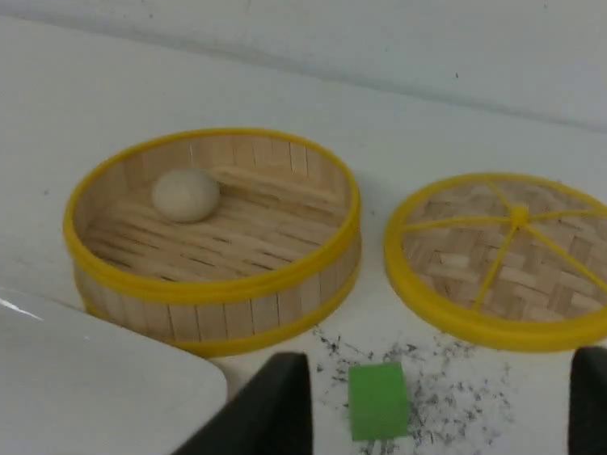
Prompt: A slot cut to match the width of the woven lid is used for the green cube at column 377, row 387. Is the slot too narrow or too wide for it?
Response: too wide

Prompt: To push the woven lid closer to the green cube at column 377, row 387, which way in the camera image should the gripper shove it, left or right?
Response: left

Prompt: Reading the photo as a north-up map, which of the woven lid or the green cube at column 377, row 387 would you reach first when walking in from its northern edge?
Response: the woven lid

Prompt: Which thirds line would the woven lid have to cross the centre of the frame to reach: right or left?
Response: left

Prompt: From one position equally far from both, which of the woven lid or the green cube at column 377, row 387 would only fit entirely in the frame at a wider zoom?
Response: the woven lid

